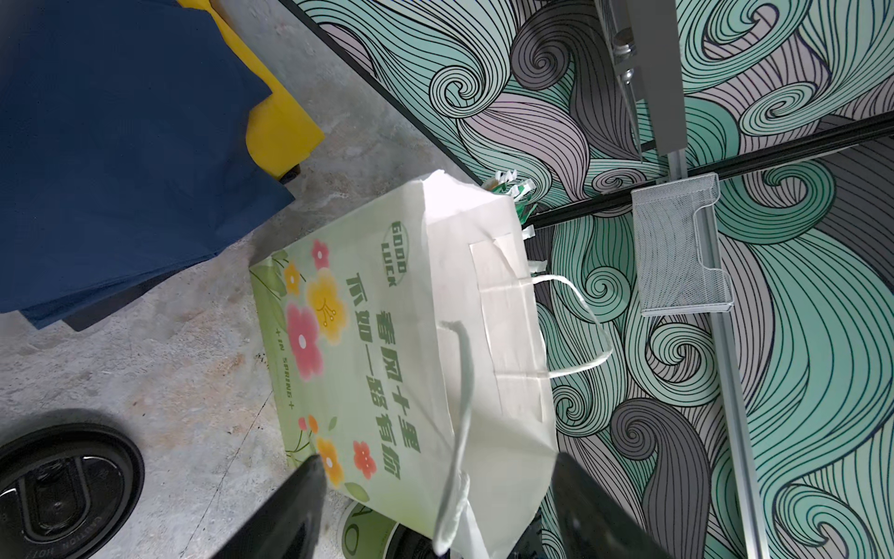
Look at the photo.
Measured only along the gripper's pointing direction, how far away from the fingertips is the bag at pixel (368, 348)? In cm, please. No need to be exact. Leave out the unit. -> 11
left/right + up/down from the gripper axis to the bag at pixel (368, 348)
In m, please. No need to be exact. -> left 0.05; down 0.04
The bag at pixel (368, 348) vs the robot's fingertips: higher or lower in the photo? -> higher
